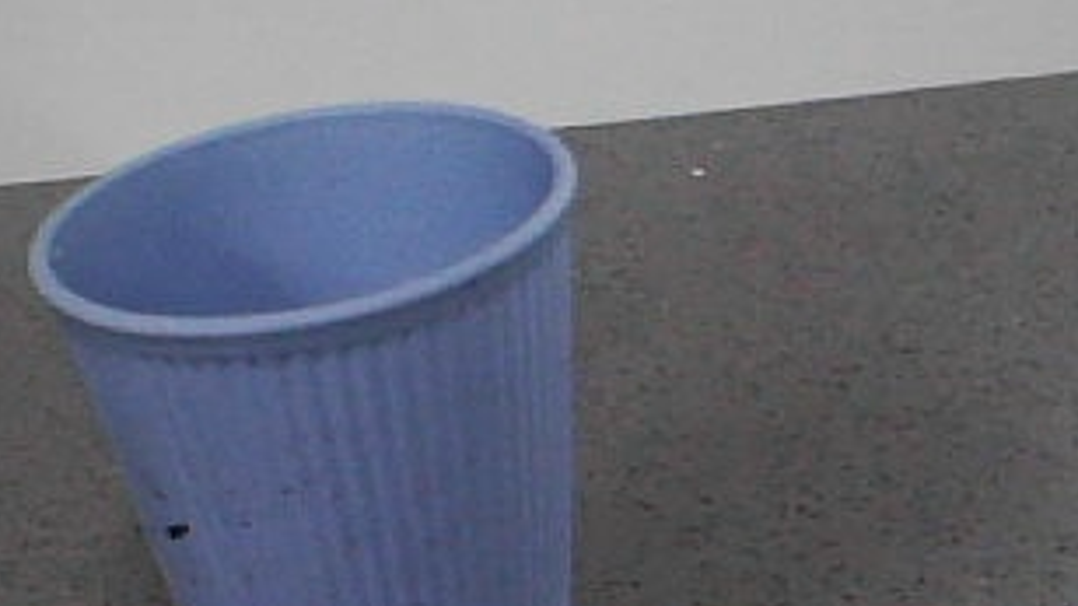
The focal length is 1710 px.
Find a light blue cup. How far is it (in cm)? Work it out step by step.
Pixel: (393, 334)
Endpoints: (147, 531), (567, 347)
Size in the image = √((567 − 147)² + (531 − 347)²) = 459 px
Real size ≈ 6.9 cm
Depth = focal length × real size / size in the image = 1710 × 6.9 / 459 = 25.7 cm
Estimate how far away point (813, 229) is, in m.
0.474
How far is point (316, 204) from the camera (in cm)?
30.2
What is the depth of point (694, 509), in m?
0.361
